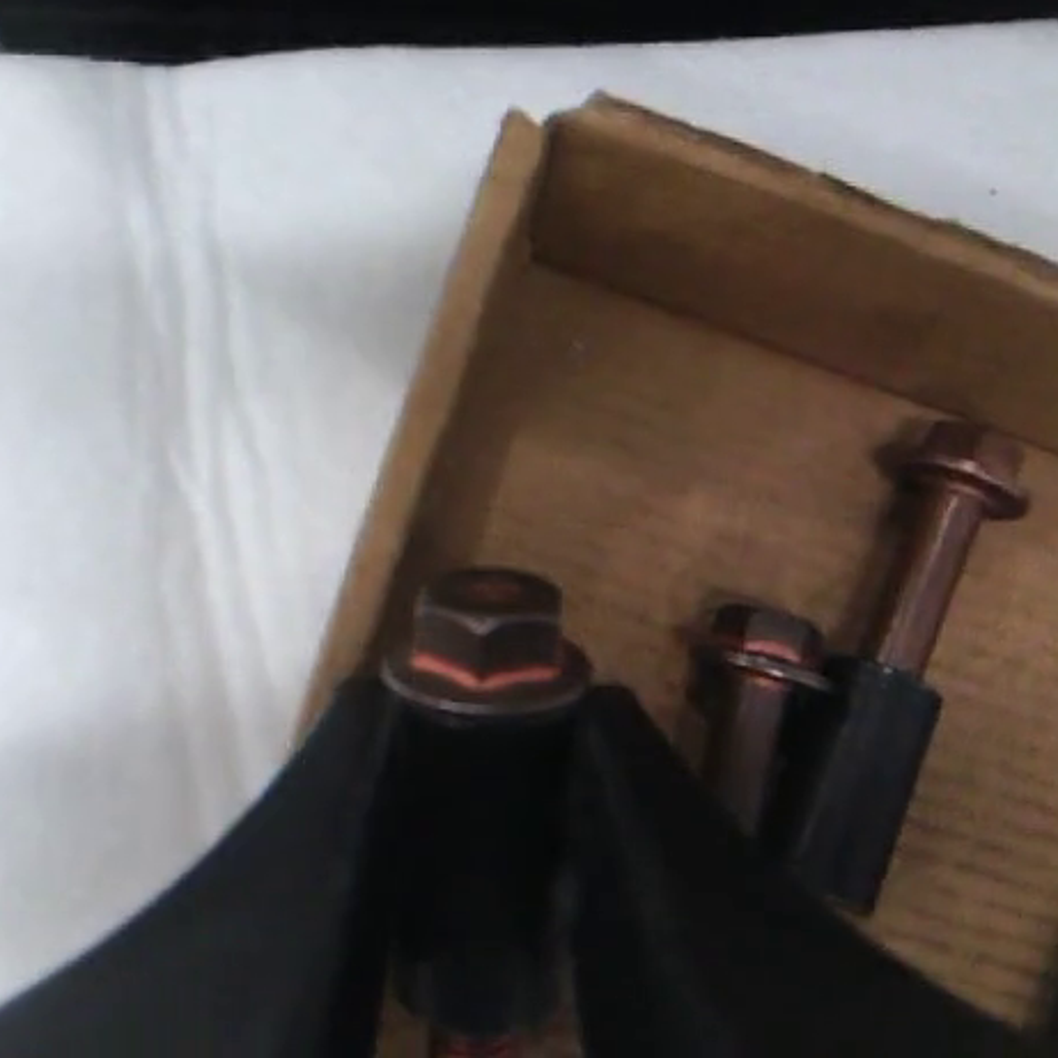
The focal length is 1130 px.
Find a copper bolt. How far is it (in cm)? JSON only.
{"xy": [962, 471], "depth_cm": 17.4}
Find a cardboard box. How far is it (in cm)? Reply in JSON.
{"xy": [682, 345], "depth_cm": 18.3}
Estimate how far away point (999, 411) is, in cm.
18.7
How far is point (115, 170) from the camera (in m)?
0.17
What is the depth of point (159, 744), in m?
0.16
